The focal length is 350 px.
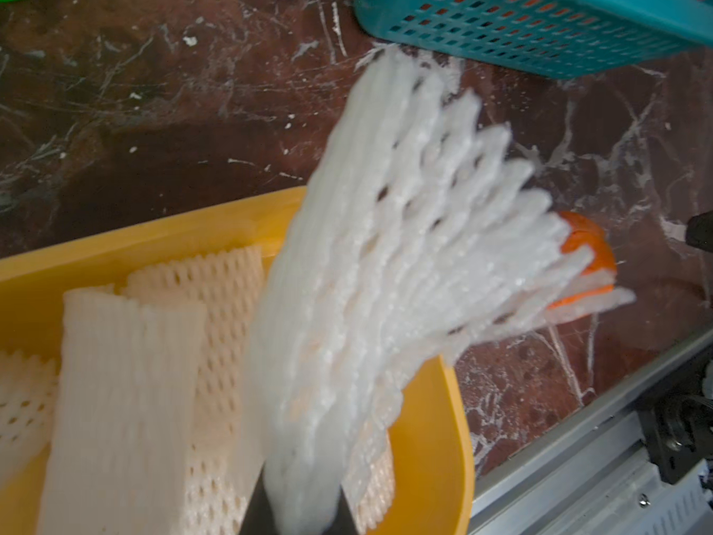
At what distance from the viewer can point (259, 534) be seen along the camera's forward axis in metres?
0.064

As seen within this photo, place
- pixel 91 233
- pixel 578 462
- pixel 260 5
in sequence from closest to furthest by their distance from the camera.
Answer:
pixel 91 233 < pixel 260 5 < pixel 578 462

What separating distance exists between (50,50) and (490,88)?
0.908ft

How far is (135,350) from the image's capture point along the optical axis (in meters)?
0.107

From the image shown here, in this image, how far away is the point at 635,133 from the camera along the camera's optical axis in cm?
36.6

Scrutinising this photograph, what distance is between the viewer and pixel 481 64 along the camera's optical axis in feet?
0.913

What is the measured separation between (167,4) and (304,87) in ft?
0.270

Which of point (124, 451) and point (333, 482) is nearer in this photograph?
point (333, 482)

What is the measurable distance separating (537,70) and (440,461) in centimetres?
26.8

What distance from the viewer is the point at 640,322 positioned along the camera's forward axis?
0.351 meters

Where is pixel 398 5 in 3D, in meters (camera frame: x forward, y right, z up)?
(0.193, 0.021, 0.130)

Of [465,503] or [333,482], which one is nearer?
[333,482]

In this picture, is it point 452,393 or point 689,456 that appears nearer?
point 452,393

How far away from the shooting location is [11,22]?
0.137 m

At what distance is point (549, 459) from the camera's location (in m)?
0.288

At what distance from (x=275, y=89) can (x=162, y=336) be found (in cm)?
14.8

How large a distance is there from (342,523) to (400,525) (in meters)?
0.120

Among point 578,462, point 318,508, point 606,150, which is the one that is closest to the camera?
point 318,508

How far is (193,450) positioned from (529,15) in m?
0.255

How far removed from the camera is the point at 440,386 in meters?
0.163

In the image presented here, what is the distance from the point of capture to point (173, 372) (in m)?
0.113

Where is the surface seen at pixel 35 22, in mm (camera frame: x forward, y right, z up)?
(142, -150, 107)

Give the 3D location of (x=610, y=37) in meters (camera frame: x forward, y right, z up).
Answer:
(0.232, 0.143, 0.125)
